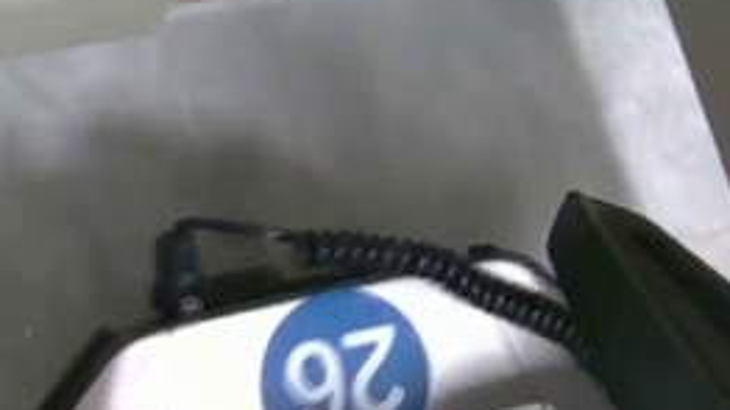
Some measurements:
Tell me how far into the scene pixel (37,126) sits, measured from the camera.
64.7 cm.

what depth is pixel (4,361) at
63.9 cm.

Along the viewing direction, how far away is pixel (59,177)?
65.4 cm.

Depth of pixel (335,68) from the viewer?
74.5 cm.

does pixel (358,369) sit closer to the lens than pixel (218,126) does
Yes.

